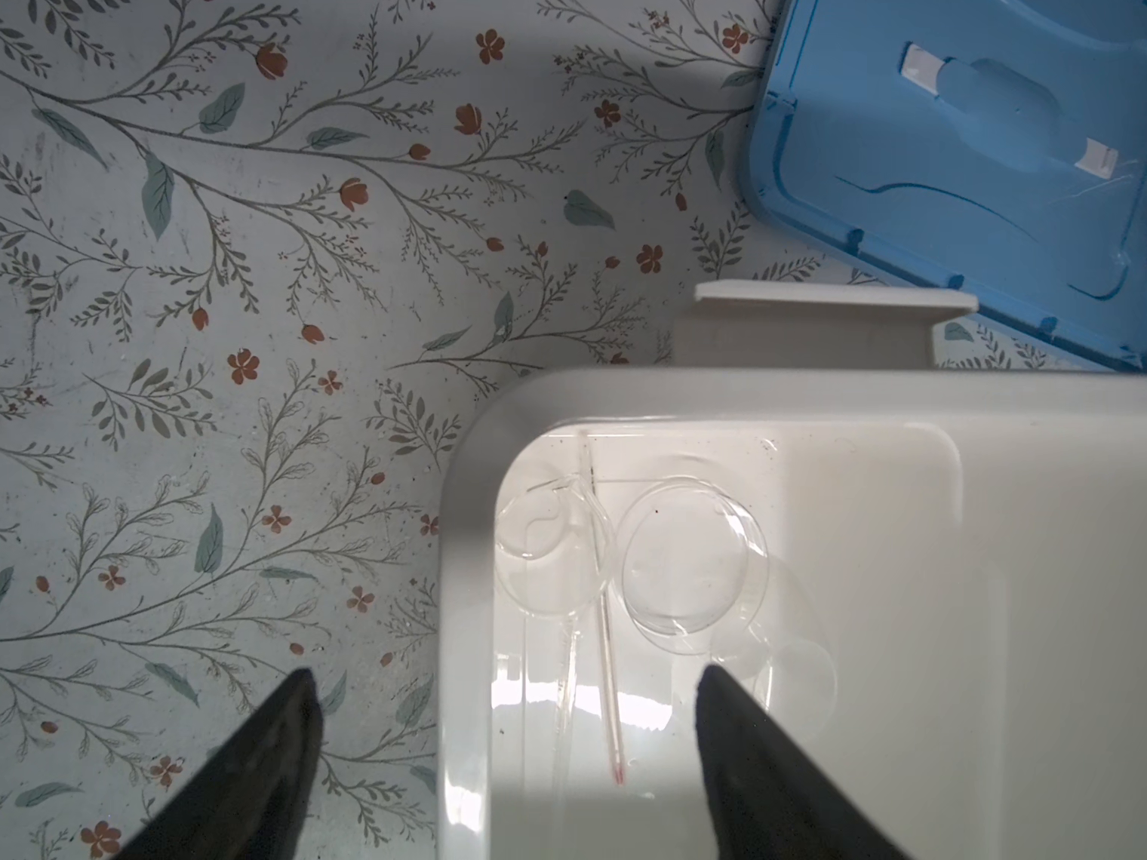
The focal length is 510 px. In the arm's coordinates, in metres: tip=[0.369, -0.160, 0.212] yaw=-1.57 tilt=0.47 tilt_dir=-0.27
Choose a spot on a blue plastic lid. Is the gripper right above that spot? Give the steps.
Blue plastic lid: at (990, 138)
Going straight down, the gripper lands at: (485, 635)
Error right in the picture ~ 0.339 m
Error up in the picture ~ 0.207 m
Picture right, in the arm's axes = (cos(yaw), sin(yaw)) = (cos(-1.57), sin(-1.57)) = (0.001, -1.000)
Picture up, in the arm's axes = (-sin(yaw), cos(yaw)) = (1.000, 0.001)
Move = error right * picture right + error up * picture up = 0.339 * (0.001, -1.000) + 0.207 * (1.000, 0.001) = (0.207, -0.339) m
Target = tip + move = (0.369, -0.160) + (0.207, -0.339) = (0.576, -0.499) m
Distance to move = sqrt(0.207**2 + (-0.339)**2) = 0.397 m
Lined up (within 0.02 m)? 0.397 >= 0.02, so no
